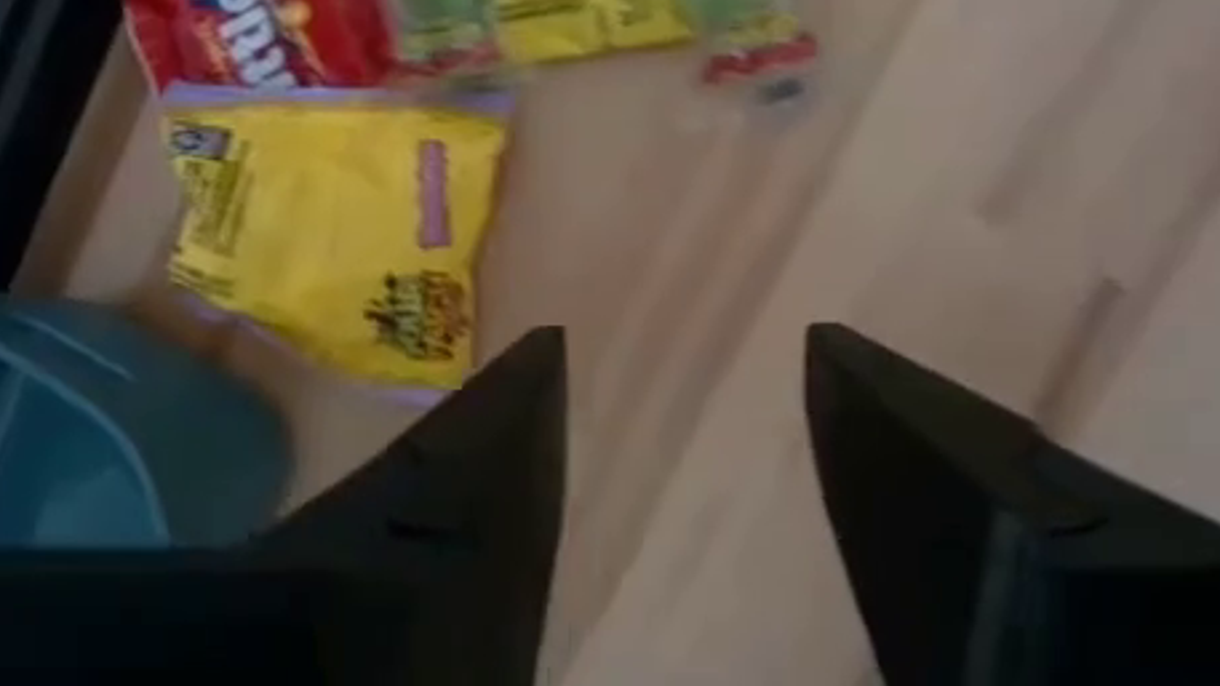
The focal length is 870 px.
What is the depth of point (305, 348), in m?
0.20
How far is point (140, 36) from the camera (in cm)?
21.5
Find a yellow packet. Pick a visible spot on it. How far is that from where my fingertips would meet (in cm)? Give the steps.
Where the fingertips would meet: pixel (675, 367), depth ~ 11.0 cm
Yellow packet: pixel (329, 222), depth ~ 19.5 cm
Forward = object depth - fingertip depth = 19.5 - 11.0 = 8.5 cm
Right of the fingertips ~ -7.0 cm
Down from the fingertips ~ -1.7 cm
Straight-line distance = sqrt(forward**2 + right**2 + down**2) = sqrt(8.5**2 + (-7.0)**2 + (-1.7)**2) = 11.1 cm
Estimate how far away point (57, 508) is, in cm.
23.0
